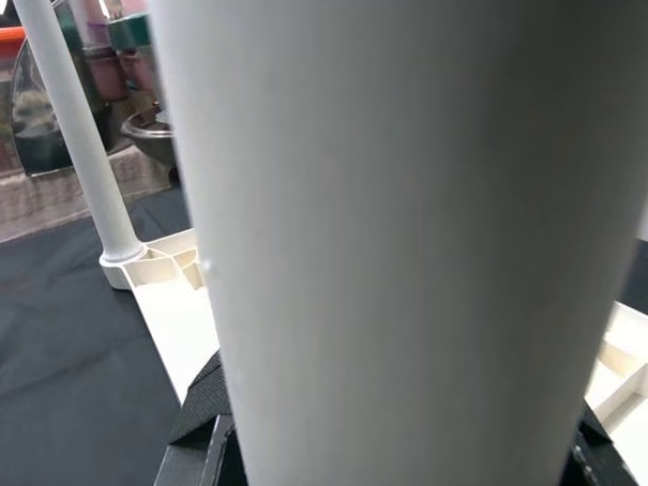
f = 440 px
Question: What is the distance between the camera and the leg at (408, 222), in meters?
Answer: ~0.045 meters

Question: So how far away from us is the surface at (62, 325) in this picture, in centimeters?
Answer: ~45.3 centimeters

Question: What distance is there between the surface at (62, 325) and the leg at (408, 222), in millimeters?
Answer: ~504 millimeters

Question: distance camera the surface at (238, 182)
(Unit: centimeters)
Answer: ~4.9 centimeters

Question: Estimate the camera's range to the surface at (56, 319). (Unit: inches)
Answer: ~18.2 inches

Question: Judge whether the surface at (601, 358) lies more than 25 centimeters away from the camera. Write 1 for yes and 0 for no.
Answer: 1

